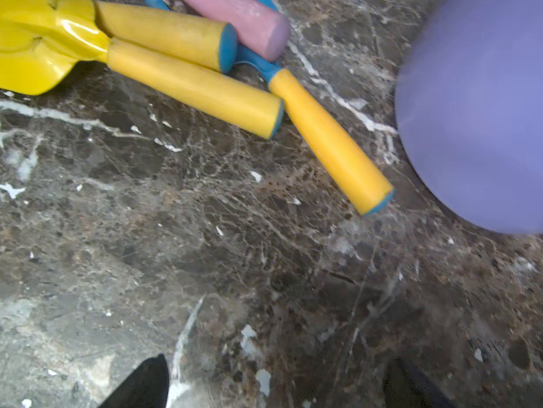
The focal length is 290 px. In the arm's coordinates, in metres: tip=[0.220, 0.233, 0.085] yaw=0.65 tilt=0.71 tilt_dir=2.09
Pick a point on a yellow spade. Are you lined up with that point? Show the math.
Yellow spade: at (18, 35)
Going straight down, the gripper lands at: (259, 328)
Gap right in the picture ~ -0.135 m
Gap up in the picture ~ 0.144 m
Picture right, in the arm's axes = (cos(yaw), sin(yaw)) = (cos(0.65), sin(0.65)) = (0.796, 0.605)
Picture up, in the arm's axes = (-sin(yaw), cos(yaw)) = (-0.605, 0.796)
Move = gap right * picture right + gap up * picture up = -0.135 * (0.796, 0.605) + 0.144 * (-0.605, 0.796) = (-0.195, 0.033) m
Target = tip + move = (0.220, 0.233) + (-0.195, 0.033) = (0.025, 0.266) m
Distance to move = sqrt((-0.195)**2 + 0.033**2) = 0.198 m
Lined up (within 0.02 m)? 0.198 >= 0.02, so no
